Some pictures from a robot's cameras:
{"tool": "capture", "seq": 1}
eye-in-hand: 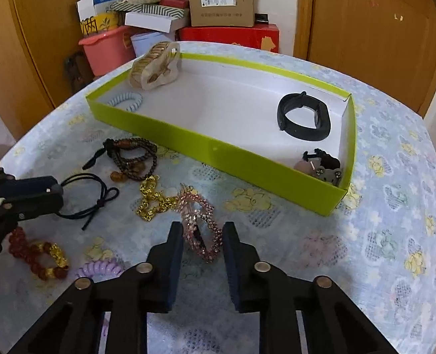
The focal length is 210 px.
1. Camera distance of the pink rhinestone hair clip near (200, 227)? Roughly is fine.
13 cm
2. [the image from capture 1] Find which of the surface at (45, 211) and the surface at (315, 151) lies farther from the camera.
the surface at (315, 151)
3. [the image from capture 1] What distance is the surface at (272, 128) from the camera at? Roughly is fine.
19 cm
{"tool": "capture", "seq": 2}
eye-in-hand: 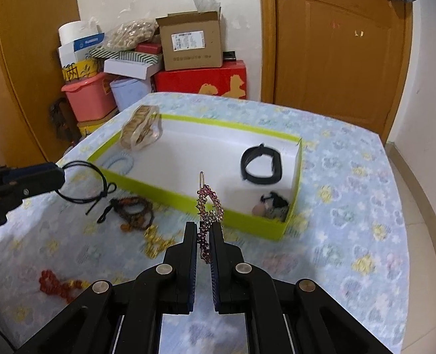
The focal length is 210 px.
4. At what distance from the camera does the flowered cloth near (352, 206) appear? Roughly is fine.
22 cm
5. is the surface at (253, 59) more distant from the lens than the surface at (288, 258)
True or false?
true
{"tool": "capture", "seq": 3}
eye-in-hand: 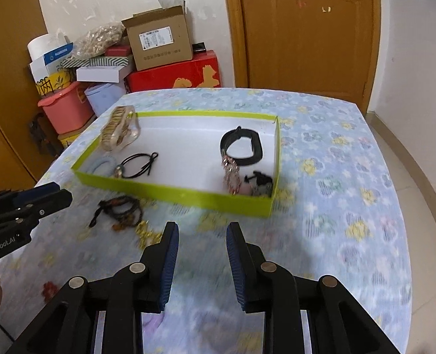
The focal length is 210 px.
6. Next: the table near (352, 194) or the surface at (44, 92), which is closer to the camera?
the table near (352, 194)
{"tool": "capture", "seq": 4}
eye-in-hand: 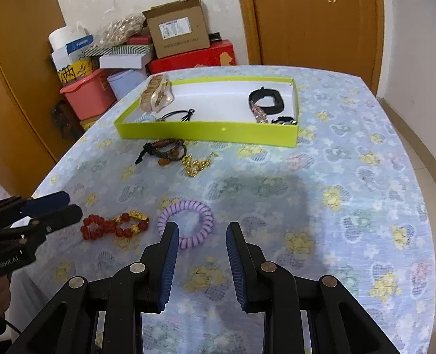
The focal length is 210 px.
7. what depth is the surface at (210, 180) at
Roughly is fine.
23 cm
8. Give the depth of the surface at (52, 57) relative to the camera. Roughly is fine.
61 cm
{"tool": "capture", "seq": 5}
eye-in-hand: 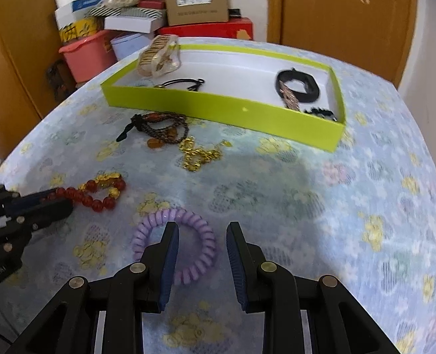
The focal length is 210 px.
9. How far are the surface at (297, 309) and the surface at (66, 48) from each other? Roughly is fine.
102 cm
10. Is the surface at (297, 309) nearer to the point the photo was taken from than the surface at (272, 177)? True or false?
true
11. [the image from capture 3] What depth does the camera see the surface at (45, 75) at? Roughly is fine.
57 cm
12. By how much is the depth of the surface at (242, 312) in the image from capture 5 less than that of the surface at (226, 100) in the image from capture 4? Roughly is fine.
24 cm
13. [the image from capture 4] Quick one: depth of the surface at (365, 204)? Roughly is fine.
17 cm
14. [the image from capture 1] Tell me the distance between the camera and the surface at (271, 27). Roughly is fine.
64 cm
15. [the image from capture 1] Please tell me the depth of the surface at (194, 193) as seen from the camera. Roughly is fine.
15 cm
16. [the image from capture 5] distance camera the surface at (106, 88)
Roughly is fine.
21 cm
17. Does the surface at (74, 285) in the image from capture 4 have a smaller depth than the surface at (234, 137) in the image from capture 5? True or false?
true
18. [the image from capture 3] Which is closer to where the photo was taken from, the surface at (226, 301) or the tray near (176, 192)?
the surface at (226, 301)
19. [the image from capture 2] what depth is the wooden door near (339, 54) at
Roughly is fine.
74 cm
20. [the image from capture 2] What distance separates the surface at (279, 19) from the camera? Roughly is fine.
68 cm
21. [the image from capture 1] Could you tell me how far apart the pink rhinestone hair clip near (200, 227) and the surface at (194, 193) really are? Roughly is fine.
3 cm
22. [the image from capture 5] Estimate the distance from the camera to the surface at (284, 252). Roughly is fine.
12 cm
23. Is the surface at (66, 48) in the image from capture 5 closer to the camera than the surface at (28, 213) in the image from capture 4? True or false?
false
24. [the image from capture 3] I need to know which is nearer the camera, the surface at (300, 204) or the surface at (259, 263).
the surface at (259, 263)
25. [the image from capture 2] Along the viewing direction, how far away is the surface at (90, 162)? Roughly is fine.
26 cm
